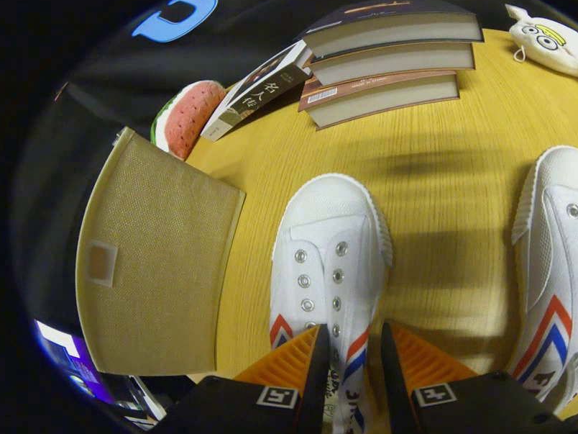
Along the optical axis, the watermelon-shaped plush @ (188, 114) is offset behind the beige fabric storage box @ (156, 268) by 28 cm.
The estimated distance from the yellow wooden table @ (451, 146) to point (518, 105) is 11 cm.
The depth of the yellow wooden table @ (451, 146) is 16 cm.
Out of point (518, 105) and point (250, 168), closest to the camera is point (518, 105).
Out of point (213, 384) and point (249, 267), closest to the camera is point (213, 384).
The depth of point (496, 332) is 9 cm.
